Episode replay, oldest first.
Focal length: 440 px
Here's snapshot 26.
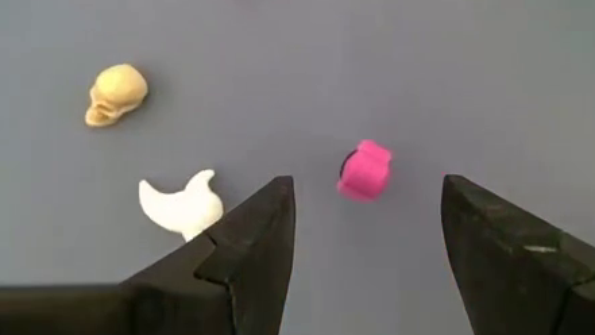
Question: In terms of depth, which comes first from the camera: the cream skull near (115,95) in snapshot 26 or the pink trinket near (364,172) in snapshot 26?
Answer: pink trinket

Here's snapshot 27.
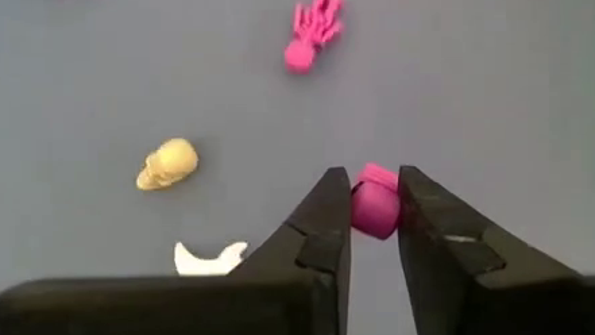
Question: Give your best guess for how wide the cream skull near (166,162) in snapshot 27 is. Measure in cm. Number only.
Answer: 1.4

